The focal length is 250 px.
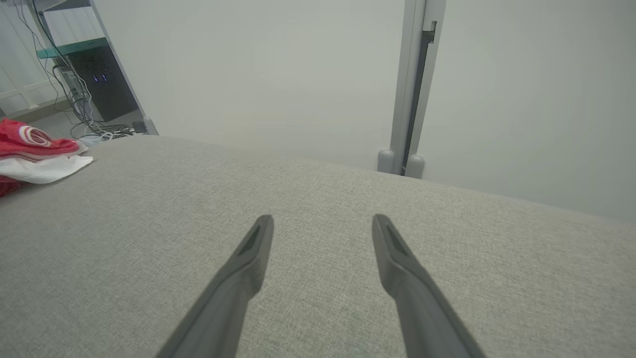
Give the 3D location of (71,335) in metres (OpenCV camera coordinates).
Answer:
(-0.167, 0.092, 0.159)

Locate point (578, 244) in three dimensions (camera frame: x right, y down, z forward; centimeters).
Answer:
(22.2, 3.8, 19.8)

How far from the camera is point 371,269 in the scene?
0.184m

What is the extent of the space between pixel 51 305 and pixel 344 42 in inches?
23.32

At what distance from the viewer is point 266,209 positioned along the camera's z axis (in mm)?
251

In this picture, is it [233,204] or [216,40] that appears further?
[216,40]

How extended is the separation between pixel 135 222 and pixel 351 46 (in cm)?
50.6

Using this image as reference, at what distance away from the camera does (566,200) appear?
48.7cm

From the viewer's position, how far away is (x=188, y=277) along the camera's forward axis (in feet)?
0.616

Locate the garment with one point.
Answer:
(29,141)

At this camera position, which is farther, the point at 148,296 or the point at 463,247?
the point at 463,247

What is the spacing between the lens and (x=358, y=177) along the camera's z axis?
30.7 cm

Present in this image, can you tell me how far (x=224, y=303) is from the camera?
6.5 centimetres

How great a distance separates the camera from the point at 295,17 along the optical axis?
526mm

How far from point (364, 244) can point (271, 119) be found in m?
0.610

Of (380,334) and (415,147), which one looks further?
(415,147)

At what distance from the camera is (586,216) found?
0.757 feet

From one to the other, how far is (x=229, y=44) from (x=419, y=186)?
2.070 ft
